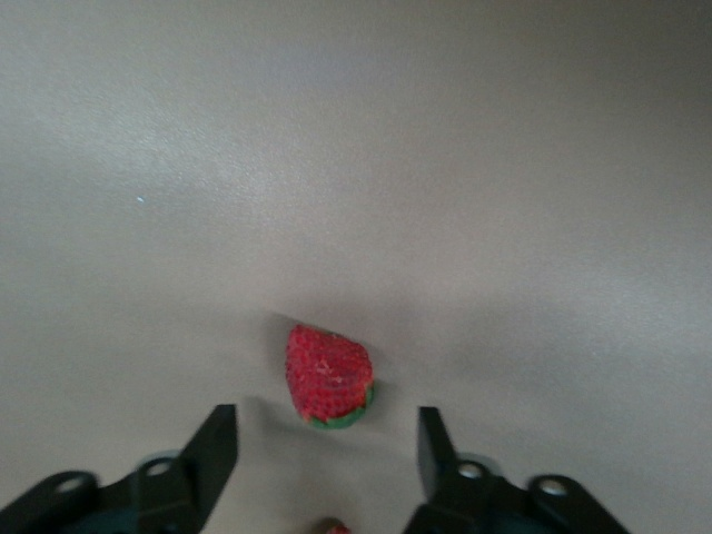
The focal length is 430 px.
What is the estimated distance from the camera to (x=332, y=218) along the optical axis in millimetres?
166

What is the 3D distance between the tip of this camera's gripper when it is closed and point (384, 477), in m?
0.03

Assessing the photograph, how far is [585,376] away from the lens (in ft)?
0.56

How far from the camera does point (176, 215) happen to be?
16.6 centimetres

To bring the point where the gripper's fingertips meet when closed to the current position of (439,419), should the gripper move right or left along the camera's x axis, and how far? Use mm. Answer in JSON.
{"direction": "right", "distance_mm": 37}

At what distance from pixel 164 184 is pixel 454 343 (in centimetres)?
12.9

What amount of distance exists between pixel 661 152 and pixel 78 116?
22.6 cm

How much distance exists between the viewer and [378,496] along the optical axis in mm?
173

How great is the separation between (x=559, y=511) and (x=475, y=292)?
86 mm

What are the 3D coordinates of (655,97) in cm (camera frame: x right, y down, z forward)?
(11.4, -6.6, 16.4)

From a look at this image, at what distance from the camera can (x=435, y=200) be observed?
16.6 centimetres

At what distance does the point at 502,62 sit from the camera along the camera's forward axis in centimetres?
16.3

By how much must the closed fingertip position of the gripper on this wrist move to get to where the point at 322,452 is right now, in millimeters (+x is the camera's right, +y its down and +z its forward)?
(-4, 14, 8)

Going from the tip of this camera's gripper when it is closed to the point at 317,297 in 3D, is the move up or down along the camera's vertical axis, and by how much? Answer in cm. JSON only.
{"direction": "up", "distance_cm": 4.9}

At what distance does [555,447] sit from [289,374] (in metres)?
0.11

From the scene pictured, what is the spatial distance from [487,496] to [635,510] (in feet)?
0.38

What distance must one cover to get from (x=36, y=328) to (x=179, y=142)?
3.64 inches

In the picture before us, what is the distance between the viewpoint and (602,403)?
17.1 centimetres

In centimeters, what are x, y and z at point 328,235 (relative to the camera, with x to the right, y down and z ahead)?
(-1.2, -1.3, 16.7)

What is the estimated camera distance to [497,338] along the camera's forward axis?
0.17 meters

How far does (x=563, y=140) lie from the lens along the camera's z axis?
16.5cm

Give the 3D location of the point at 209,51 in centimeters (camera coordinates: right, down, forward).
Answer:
(-5.7, -8.3, 16.2)
